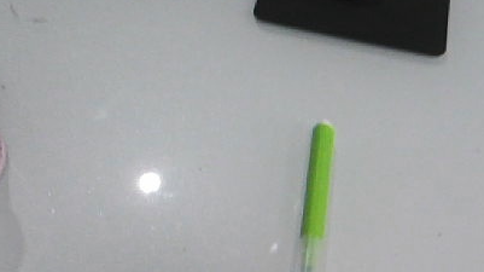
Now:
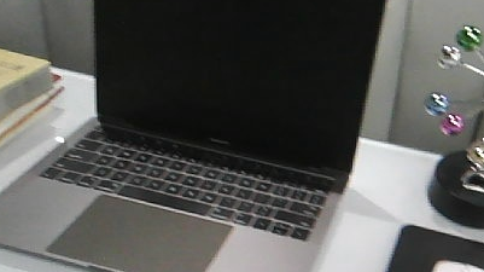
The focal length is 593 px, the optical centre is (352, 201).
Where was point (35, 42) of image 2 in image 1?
out of view
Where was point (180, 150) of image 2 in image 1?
out of view
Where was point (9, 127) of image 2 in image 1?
out of view
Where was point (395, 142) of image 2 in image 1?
out of view
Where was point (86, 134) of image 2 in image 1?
out of view
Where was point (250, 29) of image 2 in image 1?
out of view
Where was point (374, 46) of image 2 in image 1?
out of view
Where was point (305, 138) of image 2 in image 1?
out of view
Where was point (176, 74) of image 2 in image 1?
out of view
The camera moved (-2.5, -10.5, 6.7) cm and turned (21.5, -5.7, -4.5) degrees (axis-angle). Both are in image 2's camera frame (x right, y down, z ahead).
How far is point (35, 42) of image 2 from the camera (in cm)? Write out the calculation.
In image 1: out of view, so can't triangulate
Estimated depth ≈ 100.2 cm
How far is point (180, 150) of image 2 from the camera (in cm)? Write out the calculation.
In image 1: out of view, so can't triangulate
Estimated depth ≈ 64.3 cm
